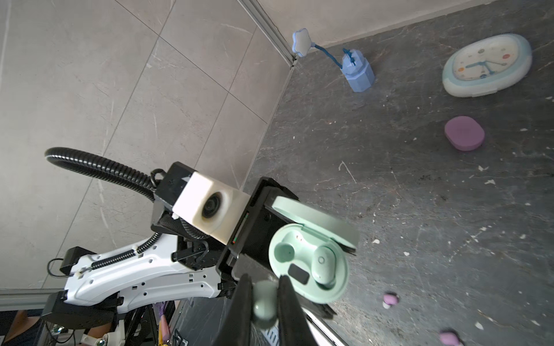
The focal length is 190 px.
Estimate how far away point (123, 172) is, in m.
0.160
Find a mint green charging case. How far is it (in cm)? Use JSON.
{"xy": [297, 243], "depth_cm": 14.6}
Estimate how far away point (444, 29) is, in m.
0.438
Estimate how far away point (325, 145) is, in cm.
56.1
